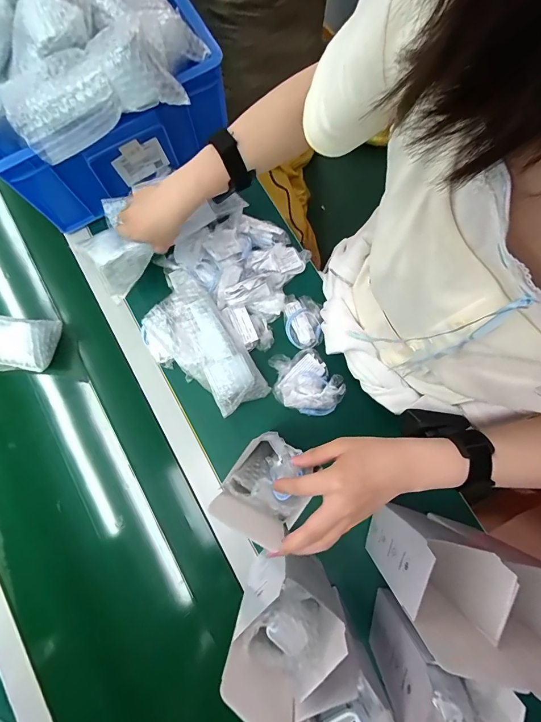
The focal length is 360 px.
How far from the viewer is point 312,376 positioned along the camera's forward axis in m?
0.543

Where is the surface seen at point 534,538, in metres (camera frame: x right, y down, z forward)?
(0.619, 0.417, 0.833)

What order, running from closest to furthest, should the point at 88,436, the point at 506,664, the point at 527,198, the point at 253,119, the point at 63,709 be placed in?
1. the point at 527,198
2. the point at 506,664
3. the point at 253,119
4. the point at 88,436
5. the point at 63,709

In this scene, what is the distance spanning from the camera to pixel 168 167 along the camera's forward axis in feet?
1.970

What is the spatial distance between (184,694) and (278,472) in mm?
802

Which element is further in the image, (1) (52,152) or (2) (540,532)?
(2) (540,532)

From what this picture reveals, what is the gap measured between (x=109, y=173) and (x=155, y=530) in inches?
22.09

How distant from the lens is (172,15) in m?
0.445

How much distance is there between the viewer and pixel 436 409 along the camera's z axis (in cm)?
42.8

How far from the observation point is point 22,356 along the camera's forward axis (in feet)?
1.704

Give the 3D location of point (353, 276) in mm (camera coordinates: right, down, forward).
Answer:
(107, -109, 458)

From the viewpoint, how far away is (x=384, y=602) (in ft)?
1.525

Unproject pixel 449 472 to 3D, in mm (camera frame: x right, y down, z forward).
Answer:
(164, 102, 326)

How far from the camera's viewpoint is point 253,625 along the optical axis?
0.320m

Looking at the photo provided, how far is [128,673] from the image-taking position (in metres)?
0.819

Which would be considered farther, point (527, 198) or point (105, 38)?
point (105, 38)

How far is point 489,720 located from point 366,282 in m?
0.444

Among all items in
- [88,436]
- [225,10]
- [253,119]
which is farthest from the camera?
[225,10]

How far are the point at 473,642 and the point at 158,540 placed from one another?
15.68 inches

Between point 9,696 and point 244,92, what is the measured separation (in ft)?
5.016

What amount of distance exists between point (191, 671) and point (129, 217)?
1.027 metres

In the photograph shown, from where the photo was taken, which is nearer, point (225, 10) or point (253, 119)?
point (253, 119)

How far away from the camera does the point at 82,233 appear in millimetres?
612
